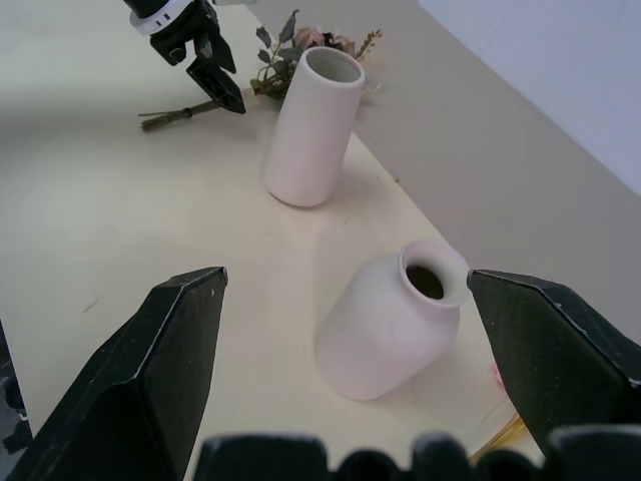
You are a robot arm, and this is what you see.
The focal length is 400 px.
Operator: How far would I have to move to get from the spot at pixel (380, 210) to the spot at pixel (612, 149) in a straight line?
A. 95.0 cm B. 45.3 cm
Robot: B
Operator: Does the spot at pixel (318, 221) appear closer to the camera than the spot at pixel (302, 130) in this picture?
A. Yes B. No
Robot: B
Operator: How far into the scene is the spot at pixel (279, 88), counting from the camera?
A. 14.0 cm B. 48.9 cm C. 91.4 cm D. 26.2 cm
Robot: B
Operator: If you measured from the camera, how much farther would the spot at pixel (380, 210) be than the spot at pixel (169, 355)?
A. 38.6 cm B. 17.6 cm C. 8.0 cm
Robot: A
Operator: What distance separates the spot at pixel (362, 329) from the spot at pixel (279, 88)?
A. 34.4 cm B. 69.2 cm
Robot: A
